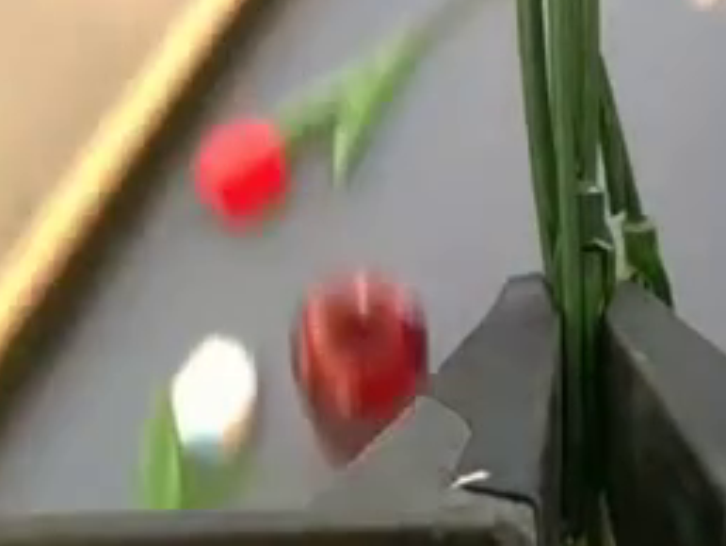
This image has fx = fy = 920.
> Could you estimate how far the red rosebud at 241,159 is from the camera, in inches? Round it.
19 in
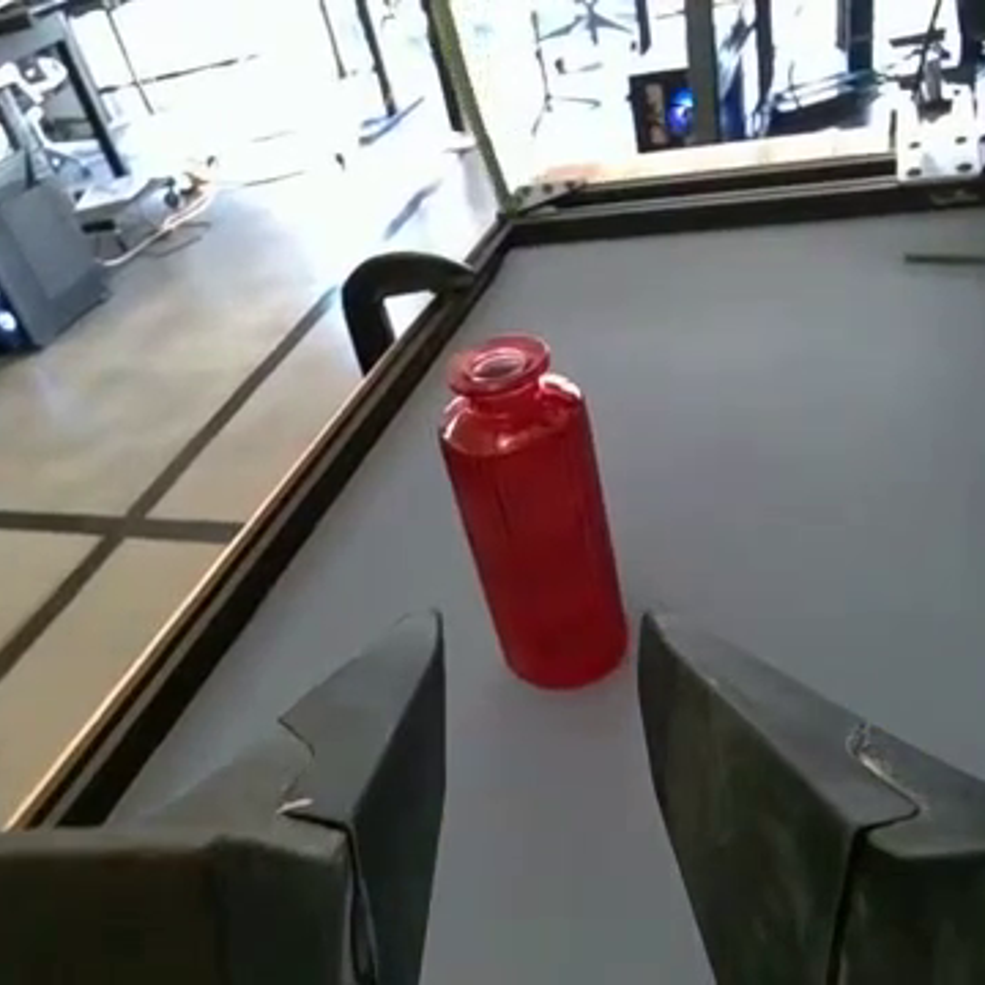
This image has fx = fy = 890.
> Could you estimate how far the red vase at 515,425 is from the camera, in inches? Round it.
11 in
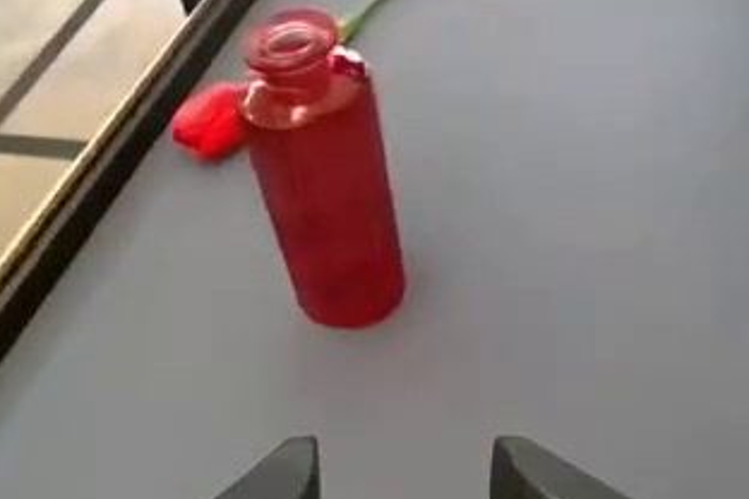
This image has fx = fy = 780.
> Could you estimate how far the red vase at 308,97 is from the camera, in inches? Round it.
11 in
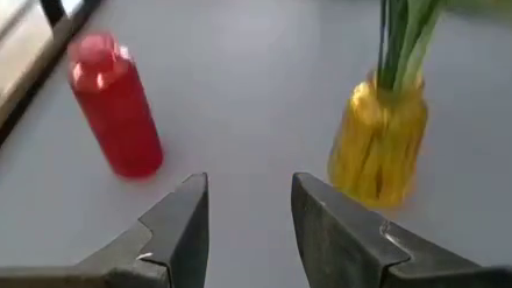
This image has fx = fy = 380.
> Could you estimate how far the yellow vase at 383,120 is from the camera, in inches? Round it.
10 in
